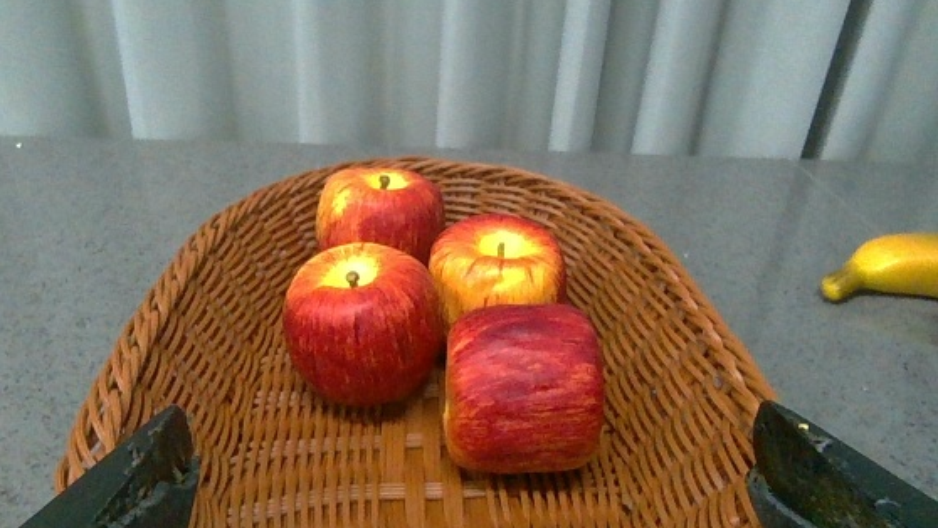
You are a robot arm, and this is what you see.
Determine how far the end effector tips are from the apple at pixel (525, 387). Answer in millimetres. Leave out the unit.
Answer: 148
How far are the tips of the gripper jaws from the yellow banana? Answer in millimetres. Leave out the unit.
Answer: 431
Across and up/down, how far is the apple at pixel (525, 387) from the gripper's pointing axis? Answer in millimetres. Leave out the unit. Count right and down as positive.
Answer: [37, 89]
